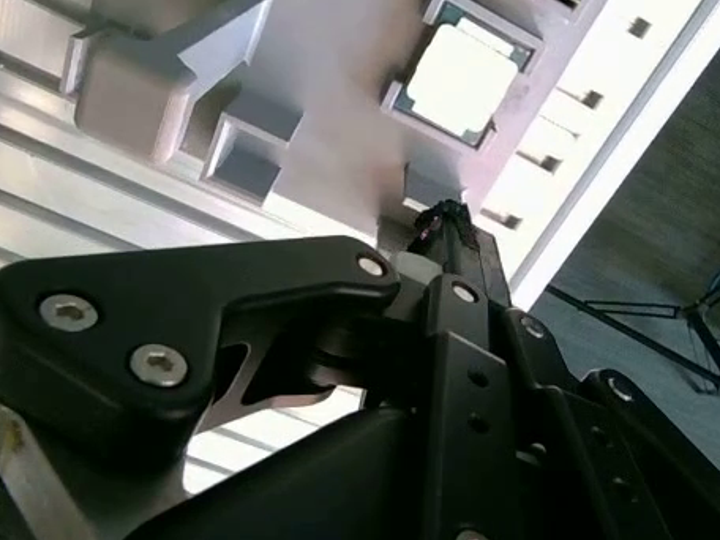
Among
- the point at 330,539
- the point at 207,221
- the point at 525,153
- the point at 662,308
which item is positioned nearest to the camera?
the point at 330,539

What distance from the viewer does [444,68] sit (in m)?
0.295

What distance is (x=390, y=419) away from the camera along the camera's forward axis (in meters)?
0.089

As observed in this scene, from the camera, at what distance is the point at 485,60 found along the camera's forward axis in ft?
0.954

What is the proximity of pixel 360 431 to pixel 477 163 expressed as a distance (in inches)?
10.58

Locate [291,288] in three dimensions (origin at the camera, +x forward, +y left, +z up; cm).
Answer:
(10.1, 1.1, -0.3)

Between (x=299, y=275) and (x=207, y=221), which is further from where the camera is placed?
(x=207, y=221)

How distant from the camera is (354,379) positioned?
120 millimetres

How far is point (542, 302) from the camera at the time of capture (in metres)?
1.357

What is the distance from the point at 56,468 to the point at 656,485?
90 mm

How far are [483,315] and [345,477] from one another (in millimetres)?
55

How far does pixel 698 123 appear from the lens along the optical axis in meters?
1.129

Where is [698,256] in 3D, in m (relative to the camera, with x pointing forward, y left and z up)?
(1.275, -0.723, 0.029)

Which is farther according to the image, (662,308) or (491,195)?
(662,308)

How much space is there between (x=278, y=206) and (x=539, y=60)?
0.162 metres

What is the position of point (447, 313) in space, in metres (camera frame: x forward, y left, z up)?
(0.114, -0.016, -0.008)

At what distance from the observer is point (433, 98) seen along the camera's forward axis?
30.3 cm

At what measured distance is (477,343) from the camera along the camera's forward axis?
0.110 m

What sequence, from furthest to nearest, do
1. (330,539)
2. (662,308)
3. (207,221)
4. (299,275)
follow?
(662,308)
(207,221)
(299,275)
(330,539)

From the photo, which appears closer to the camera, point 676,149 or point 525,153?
point 525,153

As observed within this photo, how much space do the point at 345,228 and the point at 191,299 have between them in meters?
0.280

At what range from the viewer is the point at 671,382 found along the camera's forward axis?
1.450 m

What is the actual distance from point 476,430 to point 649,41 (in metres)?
0.283
